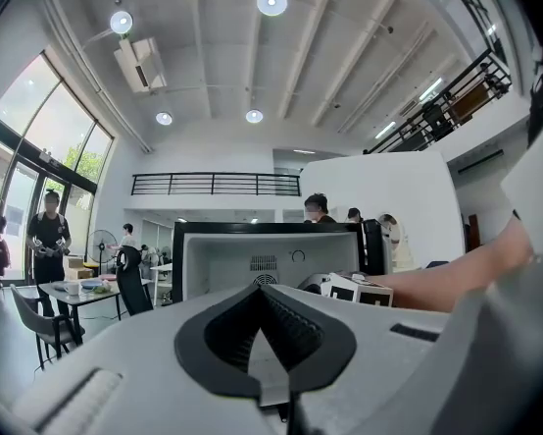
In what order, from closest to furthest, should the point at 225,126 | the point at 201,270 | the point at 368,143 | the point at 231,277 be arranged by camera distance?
the point at 201,270
the point at 231,277
the point at 225,126
the point at 368,143

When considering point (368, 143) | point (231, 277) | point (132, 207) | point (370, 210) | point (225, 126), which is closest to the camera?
point (231, 277)

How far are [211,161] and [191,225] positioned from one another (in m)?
4.96

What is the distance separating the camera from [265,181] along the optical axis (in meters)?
4.82

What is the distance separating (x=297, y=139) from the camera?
5195 mm

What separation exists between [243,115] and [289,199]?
11.522 ft

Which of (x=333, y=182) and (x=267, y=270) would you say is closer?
(x=267, y=270)

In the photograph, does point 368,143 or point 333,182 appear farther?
point 368,143

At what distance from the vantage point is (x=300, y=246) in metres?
0.49

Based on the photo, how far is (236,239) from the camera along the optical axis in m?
0.29

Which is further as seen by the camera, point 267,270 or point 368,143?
point 368,143

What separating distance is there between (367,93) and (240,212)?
5.93 metres

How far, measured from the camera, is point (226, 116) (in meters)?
4.62

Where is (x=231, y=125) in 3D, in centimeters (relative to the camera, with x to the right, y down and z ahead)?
(-142.9, -339.9, 478.1)

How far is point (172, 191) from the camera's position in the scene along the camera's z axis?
13.247 ft

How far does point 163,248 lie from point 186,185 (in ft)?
8.02

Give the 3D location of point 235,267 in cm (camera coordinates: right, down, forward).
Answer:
(-11.2, 15.9, 44.5)

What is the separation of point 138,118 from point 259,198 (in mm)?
4818

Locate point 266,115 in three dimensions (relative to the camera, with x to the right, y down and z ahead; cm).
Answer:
(-16.3, -380.4, 484.9)

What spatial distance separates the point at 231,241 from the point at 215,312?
9.56 inches

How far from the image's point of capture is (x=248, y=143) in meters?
4.84

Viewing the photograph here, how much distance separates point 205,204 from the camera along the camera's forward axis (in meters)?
4.24

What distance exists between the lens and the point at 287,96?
397.1cm
